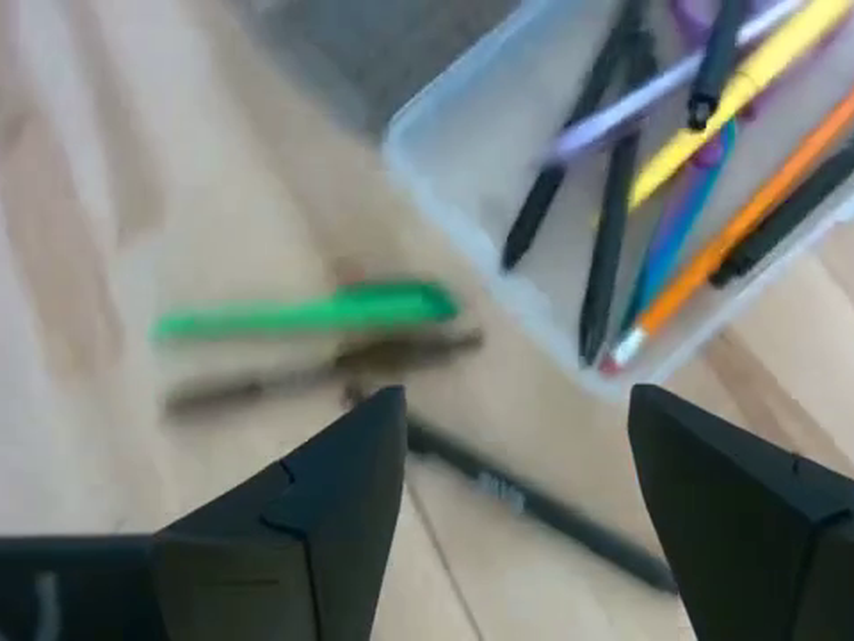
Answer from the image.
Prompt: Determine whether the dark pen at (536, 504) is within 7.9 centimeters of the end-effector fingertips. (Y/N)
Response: N.

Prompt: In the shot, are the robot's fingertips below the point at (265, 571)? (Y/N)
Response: N.

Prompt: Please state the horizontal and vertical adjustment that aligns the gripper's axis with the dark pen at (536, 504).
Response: Right: 1.1 centimeters / down: 7.8 centimeters.

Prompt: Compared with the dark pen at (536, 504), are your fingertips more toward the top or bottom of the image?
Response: Top.

